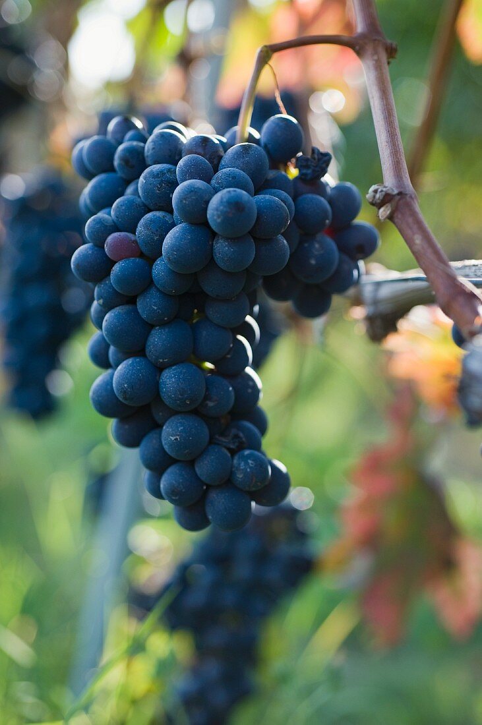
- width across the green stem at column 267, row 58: 5 millimeters.
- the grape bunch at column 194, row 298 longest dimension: 123 millimeters.
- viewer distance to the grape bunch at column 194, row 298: 308 millimeters.
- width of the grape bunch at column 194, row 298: 80 millimeters.
